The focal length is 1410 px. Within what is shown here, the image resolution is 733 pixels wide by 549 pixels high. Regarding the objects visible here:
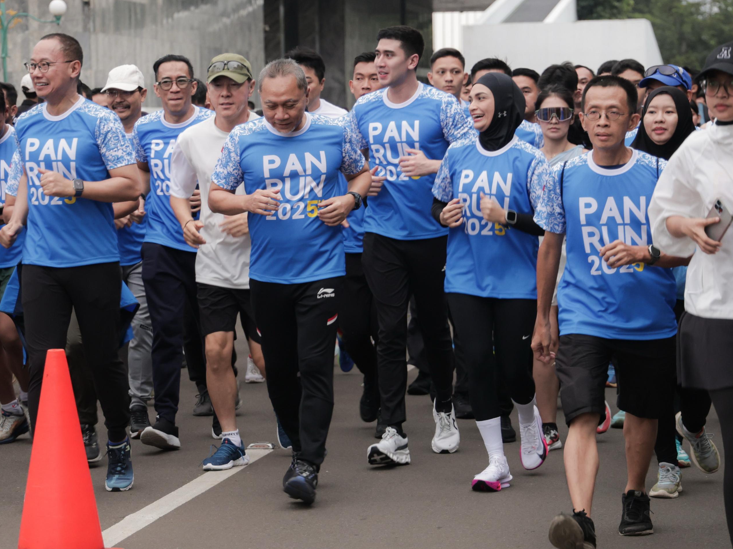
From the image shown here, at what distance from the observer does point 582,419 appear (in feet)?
18.8

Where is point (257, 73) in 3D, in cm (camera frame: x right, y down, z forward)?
(-331, -614, 4286)

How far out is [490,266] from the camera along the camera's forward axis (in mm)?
6975

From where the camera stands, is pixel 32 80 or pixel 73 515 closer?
pixel 73 515

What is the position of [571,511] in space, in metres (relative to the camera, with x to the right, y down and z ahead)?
(0.91, 1.05, 6.23)

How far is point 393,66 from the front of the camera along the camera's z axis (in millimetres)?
7855

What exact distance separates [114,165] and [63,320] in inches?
32.4

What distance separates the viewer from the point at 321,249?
270 inches

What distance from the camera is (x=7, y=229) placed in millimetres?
7139

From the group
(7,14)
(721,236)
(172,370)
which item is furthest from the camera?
(7,14)

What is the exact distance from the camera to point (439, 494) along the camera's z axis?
6.89 m

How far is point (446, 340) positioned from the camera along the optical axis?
7.73 m

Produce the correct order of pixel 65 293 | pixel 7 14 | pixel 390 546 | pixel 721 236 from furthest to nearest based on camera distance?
pixel 7 14 > pixel 65 293 > pixel 390 546 > pixel 721 236

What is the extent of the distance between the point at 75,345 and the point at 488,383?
2.13 m

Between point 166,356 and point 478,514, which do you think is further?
point 166,356

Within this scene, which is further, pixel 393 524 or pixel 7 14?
pixel 7 14

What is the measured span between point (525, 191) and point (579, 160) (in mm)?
983

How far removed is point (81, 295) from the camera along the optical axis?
7.05m

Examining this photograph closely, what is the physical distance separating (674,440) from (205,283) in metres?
2.78

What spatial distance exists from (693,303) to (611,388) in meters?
5.39

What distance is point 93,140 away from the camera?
23.2 feet

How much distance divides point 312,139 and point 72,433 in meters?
1.98

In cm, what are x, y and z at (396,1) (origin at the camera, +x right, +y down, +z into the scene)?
(129, -1178, 6033)
